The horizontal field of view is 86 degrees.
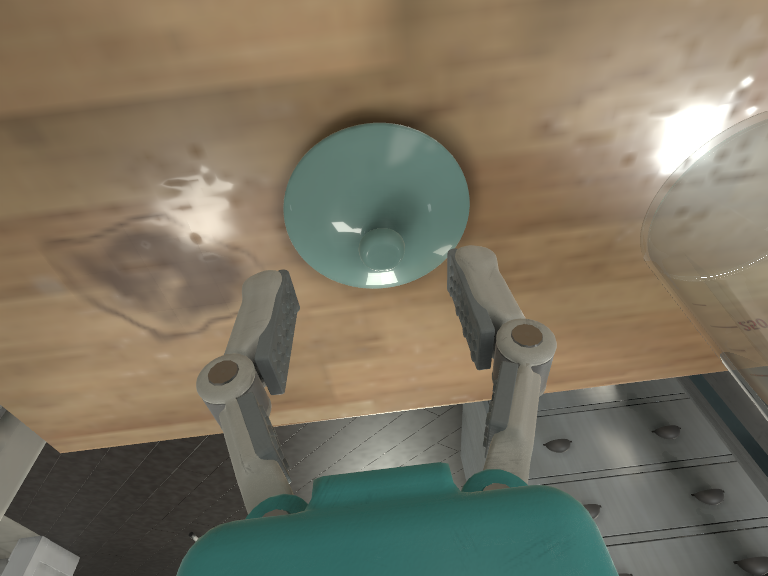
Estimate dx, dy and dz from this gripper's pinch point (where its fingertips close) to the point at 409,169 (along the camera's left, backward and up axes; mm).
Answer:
(-14, -50, 51)

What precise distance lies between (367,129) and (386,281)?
76 mm

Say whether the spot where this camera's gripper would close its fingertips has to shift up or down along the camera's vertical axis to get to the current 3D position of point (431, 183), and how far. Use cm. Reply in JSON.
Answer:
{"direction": "up", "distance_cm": 4.6}

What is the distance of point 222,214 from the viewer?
19.5 centimetres

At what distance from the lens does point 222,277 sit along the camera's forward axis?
0.716 ft

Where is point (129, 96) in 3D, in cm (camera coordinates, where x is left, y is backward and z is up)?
(9.8, -16.0, 7.4)

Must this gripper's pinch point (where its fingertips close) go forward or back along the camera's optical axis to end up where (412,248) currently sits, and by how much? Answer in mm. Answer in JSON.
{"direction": "forward", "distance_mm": 71}

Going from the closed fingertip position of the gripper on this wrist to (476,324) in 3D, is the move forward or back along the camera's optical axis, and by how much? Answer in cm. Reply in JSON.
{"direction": "back", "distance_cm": 2.2}

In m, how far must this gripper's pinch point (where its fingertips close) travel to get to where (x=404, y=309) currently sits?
0.126

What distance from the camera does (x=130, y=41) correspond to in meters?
0.148

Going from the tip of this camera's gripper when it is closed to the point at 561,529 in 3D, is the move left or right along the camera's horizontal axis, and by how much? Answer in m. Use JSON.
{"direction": "right", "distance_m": 0.026}

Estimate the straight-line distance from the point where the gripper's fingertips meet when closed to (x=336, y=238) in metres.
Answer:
0.071

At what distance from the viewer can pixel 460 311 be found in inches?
4.56

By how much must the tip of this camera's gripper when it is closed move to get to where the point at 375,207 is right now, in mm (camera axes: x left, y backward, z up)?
(0, -54, 36)

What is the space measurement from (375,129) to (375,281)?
0.075 metres

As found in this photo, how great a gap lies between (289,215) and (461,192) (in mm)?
78

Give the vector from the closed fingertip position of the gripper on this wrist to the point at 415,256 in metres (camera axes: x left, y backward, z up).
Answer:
(-0.018, -0.076, 0.017)

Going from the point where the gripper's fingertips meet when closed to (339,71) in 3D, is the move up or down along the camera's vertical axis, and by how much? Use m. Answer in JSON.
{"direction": "up", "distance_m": 0.086}

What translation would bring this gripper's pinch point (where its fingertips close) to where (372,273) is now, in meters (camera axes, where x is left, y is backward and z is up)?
(0.002, -0.082, 0.009)

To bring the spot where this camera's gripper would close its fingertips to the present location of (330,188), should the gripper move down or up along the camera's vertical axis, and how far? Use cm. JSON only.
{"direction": "up", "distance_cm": 4.4}
